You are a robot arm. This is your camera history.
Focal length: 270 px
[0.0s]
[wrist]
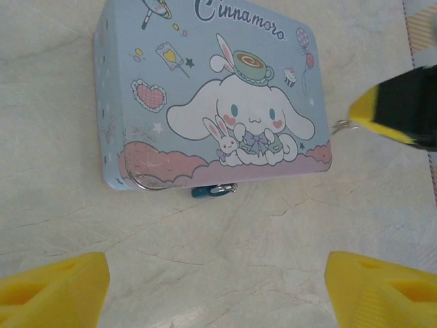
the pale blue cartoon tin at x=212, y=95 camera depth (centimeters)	17
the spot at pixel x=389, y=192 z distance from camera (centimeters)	43
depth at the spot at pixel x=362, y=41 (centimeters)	45
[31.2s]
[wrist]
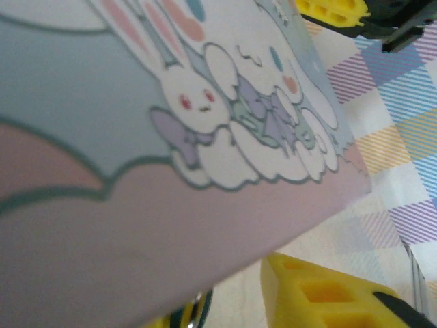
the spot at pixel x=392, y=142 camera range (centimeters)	58
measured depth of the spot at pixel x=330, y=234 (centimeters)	26
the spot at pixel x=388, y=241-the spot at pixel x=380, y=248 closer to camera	spot at pixel x=380, y=248
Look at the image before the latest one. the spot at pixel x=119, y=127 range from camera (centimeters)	14
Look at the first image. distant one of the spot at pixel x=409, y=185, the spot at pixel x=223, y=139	spot at pixel x=409, y=185
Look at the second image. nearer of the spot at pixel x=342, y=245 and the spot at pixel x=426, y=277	spot at pixel x=342, y=245
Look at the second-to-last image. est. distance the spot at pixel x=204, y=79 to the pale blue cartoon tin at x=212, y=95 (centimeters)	1
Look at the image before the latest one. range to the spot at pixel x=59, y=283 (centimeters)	7
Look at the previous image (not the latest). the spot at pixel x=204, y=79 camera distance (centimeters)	16
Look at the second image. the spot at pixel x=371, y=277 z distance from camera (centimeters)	31
